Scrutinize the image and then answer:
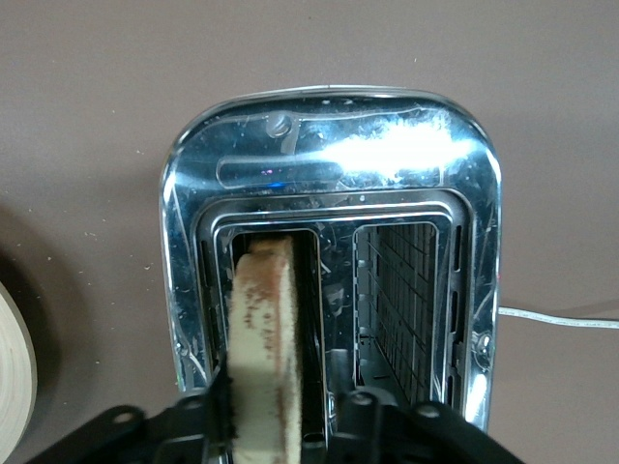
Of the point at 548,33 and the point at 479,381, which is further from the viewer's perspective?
the point at 548,33

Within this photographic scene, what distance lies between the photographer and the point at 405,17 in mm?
306

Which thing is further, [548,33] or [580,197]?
[580,197]

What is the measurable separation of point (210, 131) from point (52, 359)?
0.335 metres

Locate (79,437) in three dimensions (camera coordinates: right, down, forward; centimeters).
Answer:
(-6.2, 5.5, 10.0)

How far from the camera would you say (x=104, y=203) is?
0.325 m

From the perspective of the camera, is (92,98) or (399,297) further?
(92,98)

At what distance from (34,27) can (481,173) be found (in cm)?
34.6

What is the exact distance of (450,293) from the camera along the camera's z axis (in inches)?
6.80

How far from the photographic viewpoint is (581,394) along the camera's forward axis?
0.403 meters

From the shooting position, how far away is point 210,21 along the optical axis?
0.298 metres

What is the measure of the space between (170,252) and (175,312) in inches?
1.08

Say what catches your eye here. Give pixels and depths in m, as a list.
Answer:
- toaster (329, 136): 0.149 m
- toast (266, 319): 0.144 m

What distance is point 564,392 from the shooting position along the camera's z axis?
1.315ft

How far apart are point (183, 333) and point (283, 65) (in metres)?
0.236

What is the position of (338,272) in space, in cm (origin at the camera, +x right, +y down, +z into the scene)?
(1.2, 1.7, 16.4)

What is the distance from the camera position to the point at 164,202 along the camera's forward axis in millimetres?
153

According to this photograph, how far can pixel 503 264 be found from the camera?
362mm
